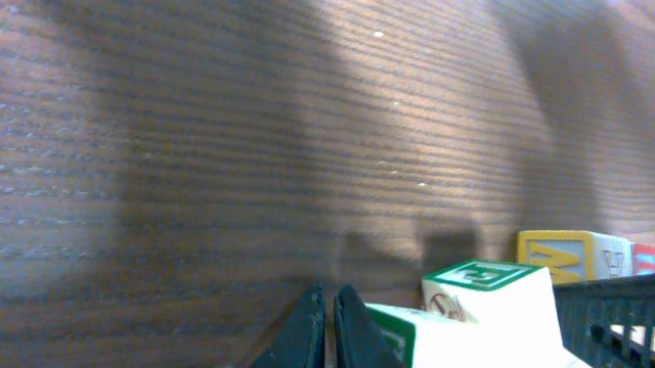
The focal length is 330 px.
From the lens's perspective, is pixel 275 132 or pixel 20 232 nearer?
pixel 20 232

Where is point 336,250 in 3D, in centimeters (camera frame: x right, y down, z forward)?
(0.2, 2.1, 10.5)

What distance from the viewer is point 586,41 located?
0.657ft

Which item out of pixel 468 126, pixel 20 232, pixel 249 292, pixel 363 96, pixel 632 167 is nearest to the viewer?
pixel 20 232

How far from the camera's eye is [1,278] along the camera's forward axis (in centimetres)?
6.8

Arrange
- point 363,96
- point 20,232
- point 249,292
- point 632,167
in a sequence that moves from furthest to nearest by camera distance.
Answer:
point 632,167 → point 363,96 → point 249,292 → point 20,232

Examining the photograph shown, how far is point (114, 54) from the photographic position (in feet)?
0.267

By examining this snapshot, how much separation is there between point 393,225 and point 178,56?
0.277 ft

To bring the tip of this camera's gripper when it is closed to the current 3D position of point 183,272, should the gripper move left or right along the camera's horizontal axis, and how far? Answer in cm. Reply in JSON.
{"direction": "left", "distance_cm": 3.6}

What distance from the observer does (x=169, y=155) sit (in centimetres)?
8.5

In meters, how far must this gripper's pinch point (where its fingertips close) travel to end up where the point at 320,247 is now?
0.016

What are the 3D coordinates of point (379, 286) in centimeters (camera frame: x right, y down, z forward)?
(1.6, 3.4, 11.1)

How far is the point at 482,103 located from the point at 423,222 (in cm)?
6.4

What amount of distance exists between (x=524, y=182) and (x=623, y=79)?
5.57 inches

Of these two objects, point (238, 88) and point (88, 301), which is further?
point (238, 88)

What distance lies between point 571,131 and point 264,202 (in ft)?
0.583

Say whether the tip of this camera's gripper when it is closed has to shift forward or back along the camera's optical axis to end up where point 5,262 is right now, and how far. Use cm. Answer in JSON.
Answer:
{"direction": "back", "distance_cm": 2.7}

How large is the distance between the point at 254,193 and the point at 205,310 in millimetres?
33

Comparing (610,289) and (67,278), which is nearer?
(67,278)

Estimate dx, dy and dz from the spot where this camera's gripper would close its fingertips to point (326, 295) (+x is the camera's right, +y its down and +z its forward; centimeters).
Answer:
(0.0, 0.0, 0.7)

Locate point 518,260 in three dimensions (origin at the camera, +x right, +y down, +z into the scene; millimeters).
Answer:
(83, 33, 147)

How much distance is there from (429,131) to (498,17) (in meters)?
0.080

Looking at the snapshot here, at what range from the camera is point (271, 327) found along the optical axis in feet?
0.305

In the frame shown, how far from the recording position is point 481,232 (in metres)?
0.138

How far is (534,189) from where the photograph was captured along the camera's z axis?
15.9 centimetres

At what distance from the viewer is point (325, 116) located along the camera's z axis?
108 millimetres

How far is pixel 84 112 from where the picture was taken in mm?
77
